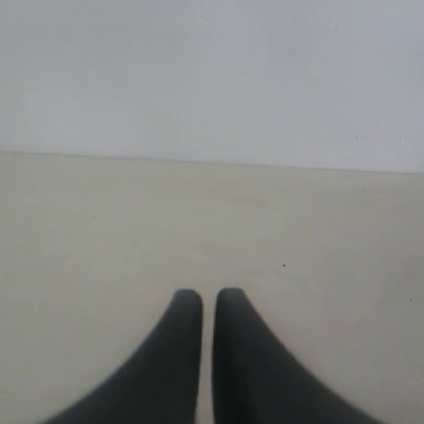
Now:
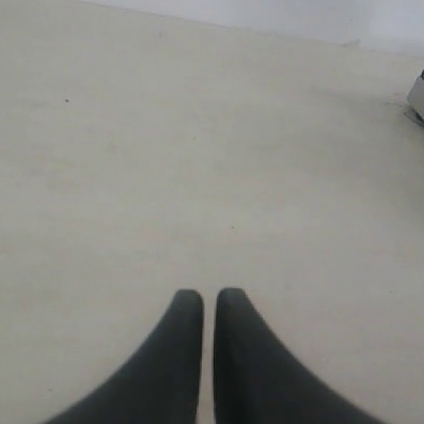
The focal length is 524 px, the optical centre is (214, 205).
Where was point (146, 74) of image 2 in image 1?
[363, 230]
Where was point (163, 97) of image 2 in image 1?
[382, 253]
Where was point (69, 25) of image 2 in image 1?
[290, 188]
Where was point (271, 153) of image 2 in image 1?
out of view
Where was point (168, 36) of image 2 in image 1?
[380, 189]
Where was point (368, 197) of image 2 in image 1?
out of view
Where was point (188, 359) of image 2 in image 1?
on the gripper
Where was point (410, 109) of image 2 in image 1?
out of view
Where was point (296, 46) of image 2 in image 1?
out of view
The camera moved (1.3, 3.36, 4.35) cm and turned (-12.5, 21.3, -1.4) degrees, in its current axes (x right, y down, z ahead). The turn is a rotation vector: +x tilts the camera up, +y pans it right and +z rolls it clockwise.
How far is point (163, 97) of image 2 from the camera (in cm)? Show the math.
Match in image 1: (382, 253)
Lens distortion: small
With the camera's turn undone = (382, 253) rotated by (12.5, -21.3, 1.4) degrees = (181, 139)
Shift in y = 139 − 97 = 42 px
Pixels from centre = 139 − 205 = -66 px
Depth = (focal length × move down − pixels from centre × move ahead) ÷ shift = (524 × 3.36 − (-66) × 4.35) ÷ 42 = (1760.64 − (-287.1)) ÷ 42 = 2047.74 ÷ 42 = 48.8 cm
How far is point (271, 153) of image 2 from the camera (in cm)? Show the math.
Match in image 1: out of view, so can't triangulate
Depth ≈ 46.7 cm
